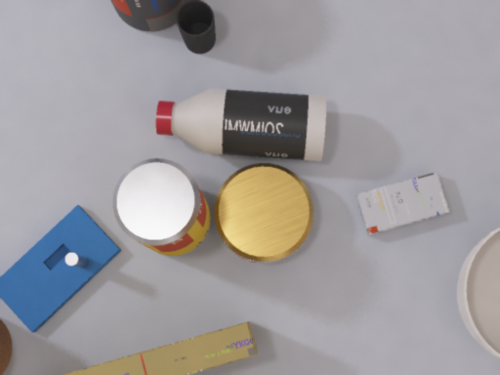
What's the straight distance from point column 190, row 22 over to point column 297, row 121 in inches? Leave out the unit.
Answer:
5.8
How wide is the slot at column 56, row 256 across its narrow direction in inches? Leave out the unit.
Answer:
0.4
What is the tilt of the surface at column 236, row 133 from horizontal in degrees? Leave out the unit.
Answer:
31
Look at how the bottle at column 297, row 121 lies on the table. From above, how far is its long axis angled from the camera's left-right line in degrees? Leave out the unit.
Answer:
4
